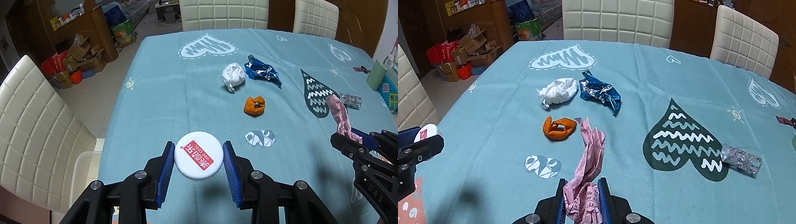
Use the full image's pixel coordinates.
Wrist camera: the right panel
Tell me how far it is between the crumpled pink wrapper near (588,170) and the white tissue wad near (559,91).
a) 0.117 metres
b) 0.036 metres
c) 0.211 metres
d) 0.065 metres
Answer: c) 0.211 metres
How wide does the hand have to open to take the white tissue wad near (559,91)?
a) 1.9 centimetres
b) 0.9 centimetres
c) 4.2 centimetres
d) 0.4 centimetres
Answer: c) 4.2 centimetres
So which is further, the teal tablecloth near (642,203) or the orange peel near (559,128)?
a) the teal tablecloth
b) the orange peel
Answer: b) the orange peel
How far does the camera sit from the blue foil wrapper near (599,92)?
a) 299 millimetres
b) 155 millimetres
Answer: a) 299 millimetres
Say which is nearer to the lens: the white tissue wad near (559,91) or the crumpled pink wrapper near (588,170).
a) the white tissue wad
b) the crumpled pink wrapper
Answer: b) the crumpled pink wrapper
